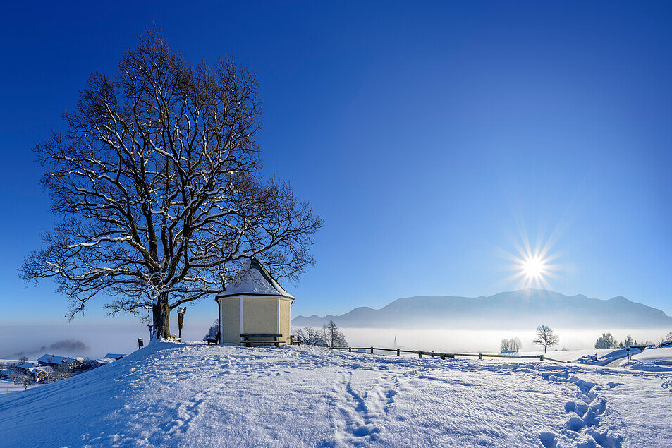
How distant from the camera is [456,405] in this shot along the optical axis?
6.75 meters

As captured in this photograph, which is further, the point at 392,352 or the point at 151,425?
the point at 392,352

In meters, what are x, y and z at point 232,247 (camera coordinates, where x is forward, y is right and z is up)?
(19.24, -5.82, -1.37)

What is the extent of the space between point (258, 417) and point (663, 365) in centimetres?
2697

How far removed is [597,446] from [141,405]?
26.9ft

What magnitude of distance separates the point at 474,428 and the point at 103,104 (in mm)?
19830

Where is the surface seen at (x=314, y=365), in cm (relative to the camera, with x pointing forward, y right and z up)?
(1155, -75, -478)

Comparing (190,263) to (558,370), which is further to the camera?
(190,263)

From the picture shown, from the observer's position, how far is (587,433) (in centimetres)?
603

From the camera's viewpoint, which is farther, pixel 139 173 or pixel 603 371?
pixel 139 173

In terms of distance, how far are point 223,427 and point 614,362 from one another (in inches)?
1349

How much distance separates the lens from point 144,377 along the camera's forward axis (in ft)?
30.0

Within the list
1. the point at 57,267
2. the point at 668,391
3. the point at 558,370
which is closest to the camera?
the point at 668,391

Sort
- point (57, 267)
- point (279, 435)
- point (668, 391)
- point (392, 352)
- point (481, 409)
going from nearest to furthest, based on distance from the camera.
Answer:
1. point (279, 435)
2. point (481, 409)
3. point (668, 391)
4. point (57, 267)
5. point (392, 352)

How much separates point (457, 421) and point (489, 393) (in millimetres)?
2261

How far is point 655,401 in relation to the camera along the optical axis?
307 inches

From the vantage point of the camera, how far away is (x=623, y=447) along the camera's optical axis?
17.9 ft

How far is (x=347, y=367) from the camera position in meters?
11.5

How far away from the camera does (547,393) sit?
8.23 m

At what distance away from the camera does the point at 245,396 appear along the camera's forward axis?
710 centimetres

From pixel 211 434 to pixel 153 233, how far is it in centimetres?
1576

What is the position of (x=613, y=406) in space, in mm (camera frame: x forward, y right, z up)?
(7416, 6014, -3967)

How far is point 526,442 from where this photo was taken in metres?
5.45
